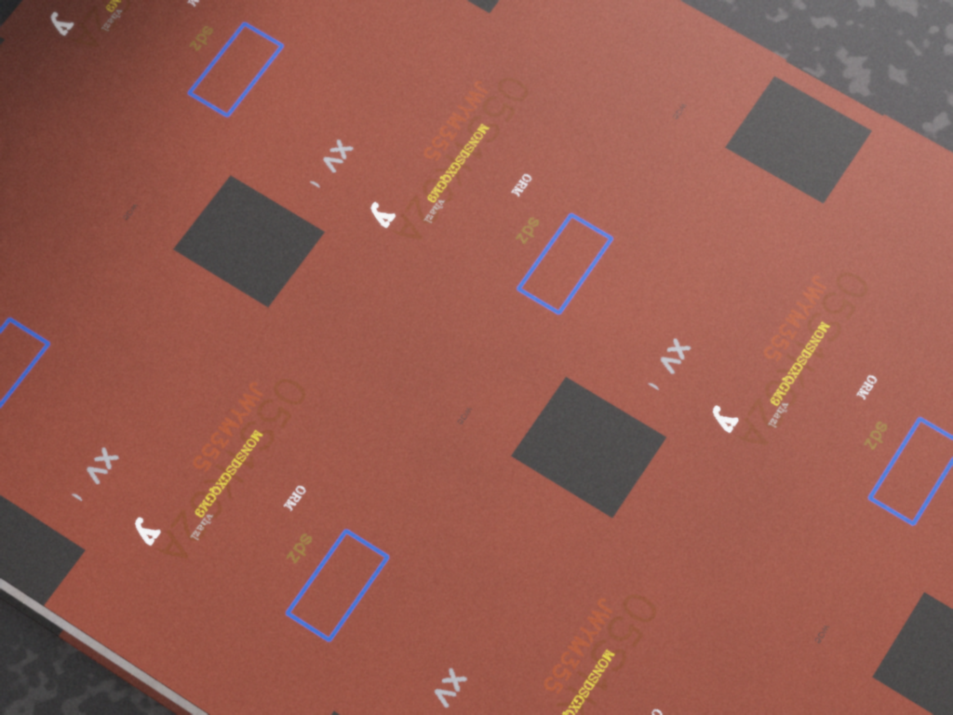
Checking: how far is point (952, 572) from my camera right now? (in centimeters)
46.2 centimeters
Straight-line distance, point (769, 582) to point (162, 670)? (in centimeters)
10.9 centimeters
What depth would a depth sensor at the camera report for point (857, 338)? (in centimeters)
48.0 centimeters
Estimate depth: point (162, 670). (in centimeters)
45.4 centimeters
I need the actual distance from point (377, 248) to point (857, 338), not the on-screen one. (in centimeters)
9.2 centimeters
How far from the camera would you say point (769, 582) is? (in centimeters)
46.1 centimeters
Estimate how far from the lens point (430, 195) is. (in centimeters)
49.1 centimeters
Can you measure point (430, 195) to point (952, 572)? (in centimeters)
12.1 centimeters
